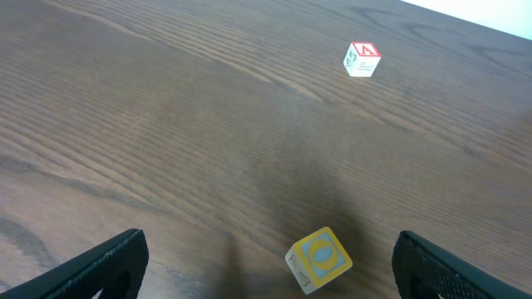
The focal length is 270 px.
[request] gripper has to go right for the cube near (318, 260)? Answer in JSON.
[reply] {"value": true}
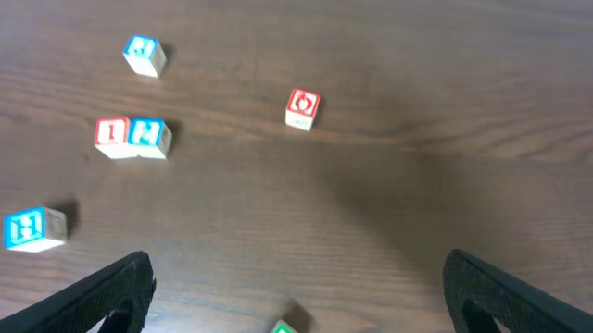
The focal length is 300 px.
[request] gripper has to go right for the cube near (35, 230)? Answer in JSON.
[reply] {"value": false}
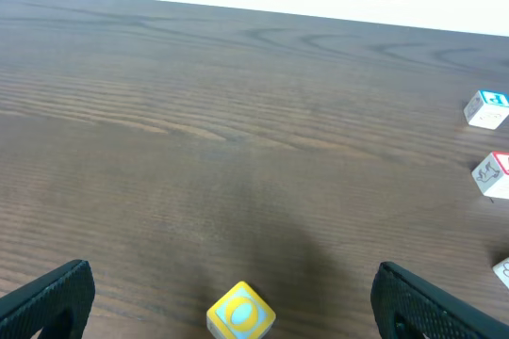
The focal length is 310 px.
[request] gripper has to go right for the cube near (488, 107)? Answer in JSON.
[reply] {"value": true}
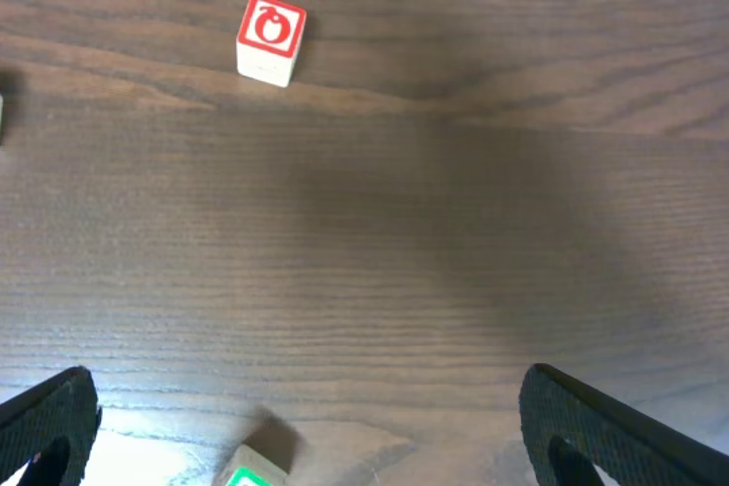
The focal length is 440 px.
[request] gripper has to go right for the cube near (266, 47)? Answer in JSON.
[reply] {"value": false}
